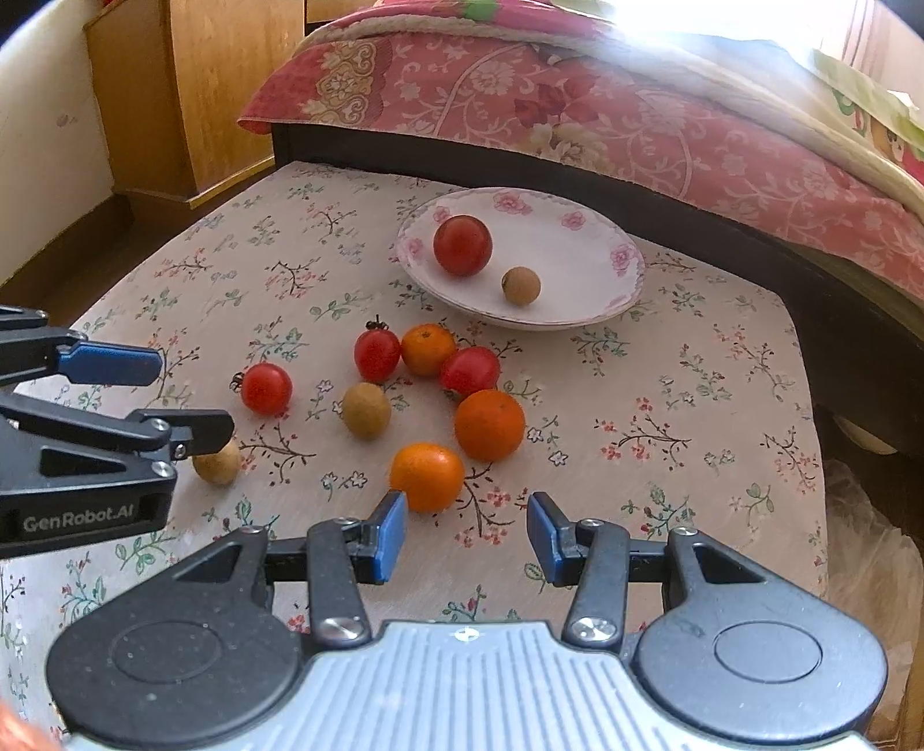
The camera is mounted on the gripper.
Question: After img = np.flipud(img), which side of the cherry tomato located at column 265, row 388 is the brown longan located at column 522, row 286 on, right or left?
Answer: right

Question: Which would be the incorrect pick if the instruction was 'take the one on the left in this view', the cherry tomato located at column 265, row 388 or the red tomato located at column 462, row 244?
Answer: the red tomato

